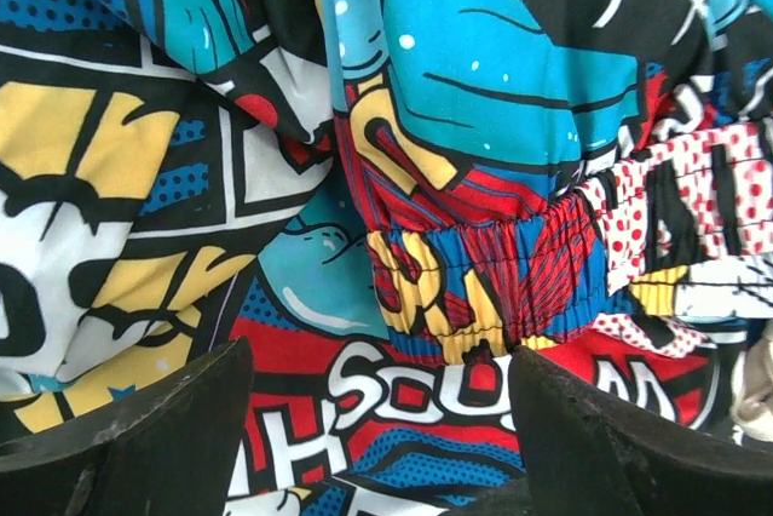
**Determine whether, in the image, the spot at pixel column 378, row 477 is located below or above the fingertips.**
below

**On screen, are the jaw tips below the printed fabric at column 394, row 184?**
yes

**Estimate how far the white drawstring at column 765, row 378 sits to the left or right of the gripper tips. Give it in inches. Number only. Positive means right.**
6.3

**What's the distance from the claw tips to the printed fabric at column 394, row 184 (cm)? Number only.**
4.9

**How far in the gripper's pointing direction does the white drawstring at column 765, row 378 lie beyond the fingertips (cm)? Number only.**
2.6

